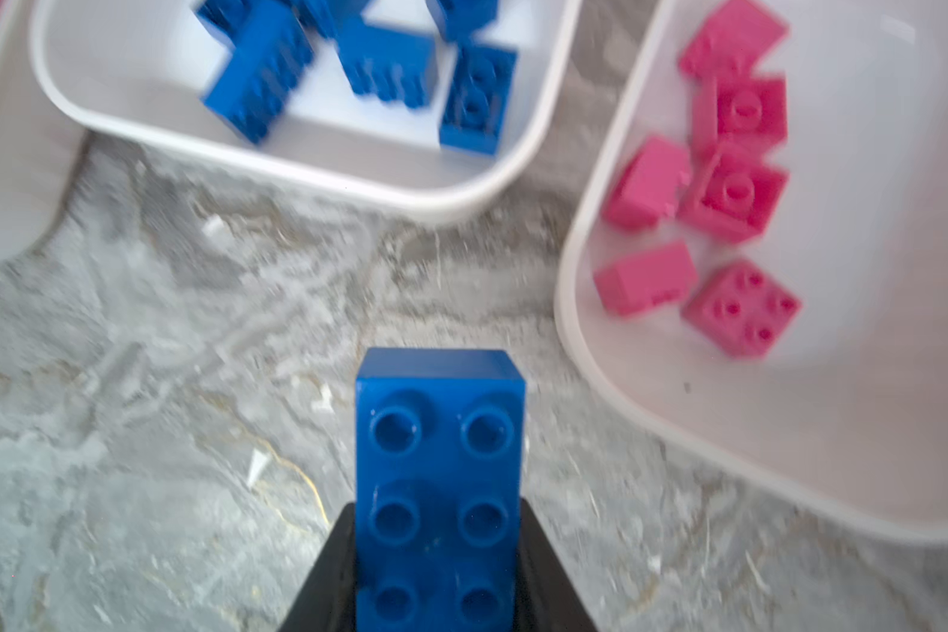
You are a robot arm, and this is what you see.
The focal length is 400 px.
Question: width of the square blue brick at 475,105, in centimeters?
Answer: Roughly 3.1 centimeters.

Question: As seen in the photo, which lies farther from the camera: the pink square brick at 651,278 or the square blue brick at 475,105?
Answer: The square blue brick is farther.

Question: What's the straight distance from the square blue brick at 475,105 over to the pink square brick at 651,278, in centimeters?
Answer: About 11.5 centimeters apart.

